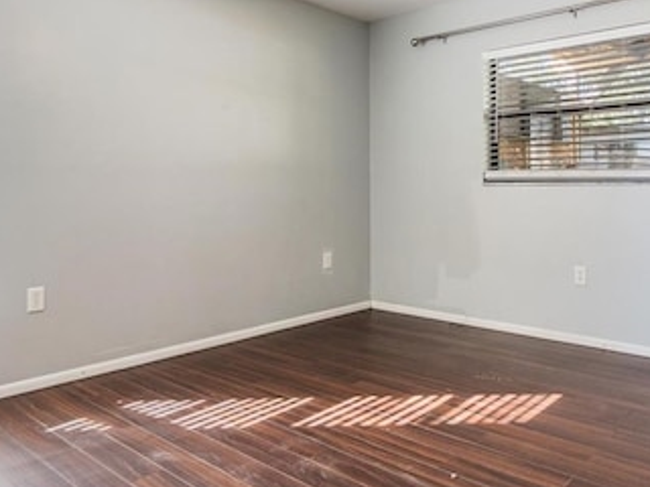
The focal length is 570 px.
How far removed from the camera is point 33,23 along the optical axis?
2.99m

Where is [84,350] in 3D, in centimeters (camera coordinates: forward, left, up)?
(331, 128, -57)

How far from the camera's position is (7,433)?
2.60 meters

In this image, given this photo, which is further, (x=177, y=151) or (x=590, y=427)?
(x=177, y=151)

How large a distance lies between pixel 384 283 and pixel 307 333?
0.97 m

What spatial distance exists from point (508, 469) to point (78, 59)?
289 cm

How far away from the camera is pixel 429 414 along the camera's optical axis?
2.61 metres

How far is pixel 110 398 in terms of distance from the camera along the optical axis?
2.99m

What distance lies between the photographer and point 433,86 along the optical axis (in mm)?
4274

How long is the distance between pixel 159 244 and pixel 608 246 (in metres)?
2.76

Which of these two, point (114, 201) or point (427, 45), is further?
point (427, 45)

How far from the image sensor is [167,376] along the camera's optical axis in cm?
330

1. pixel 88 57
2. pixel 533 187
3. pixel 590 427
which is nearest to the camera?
pixel 590 427

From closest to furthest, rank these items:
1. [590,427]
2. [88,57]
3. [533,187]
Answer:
[590,427], [88,57], [533,187]

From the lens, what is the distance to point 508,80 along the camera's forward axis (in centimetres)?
385

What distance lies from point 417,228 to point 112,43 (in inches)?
97.7

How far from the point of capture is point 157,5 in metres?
3.44

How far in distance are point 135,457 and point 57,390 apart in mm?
1002

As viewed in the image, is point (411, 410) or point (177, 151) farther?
point (177, 151)

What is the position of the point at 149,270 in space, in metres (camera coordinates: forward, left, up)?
(3.54, 1.02, -0.15)

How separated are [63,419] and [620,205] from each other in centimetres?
319

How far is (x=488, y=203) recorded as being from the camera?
13.2ft

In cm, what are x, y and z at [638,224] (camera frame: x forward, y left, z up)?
(328, -190, 12)
